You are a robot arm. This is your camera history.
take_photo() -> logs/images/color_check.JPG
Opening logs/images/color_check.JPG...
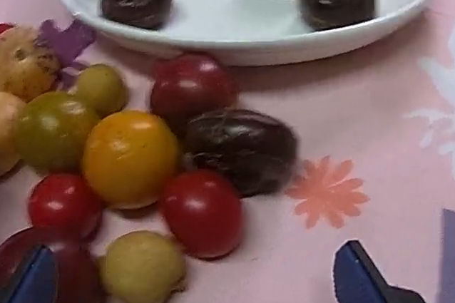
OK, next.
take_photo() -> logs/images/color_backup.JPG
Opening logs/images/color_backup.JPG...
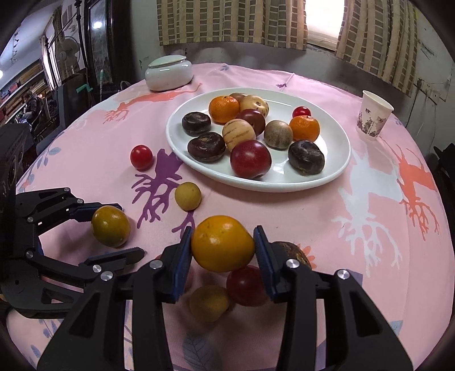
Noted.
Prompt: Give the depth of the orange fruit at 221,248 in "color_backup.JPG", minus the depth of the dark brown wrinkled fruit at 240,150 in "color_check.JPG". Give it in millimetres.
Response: -58

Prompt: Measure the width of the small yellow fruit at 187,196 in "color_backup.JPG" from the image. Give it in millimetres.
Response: 25

